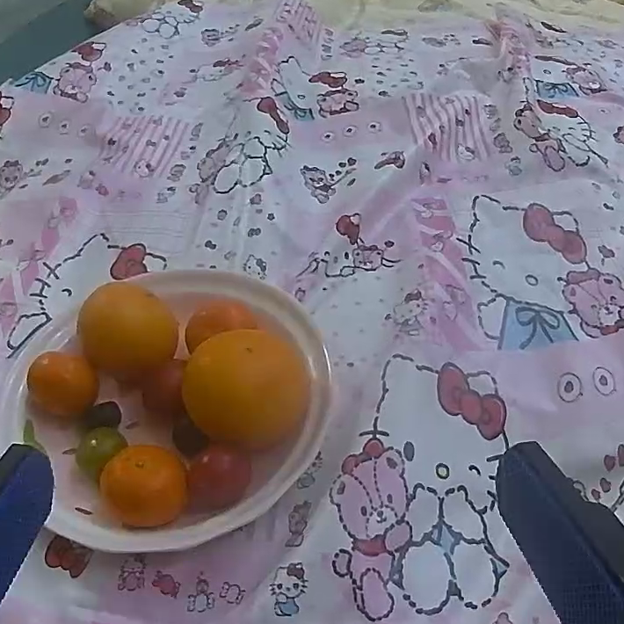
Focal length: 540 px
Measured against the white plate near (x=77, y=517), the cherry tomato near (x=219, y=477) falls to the right in the image.
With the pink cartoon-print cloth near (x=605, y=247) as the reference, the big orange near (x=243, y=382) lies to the left in the picture.
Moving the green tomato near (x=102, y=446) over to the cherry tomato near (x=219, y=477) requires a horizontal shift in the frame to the right.
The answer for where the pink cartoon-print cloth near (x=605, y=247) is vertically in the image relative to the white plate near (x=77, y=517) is up.
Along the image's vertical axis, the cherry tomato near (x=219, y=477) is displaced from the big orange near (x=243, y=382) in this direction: down.
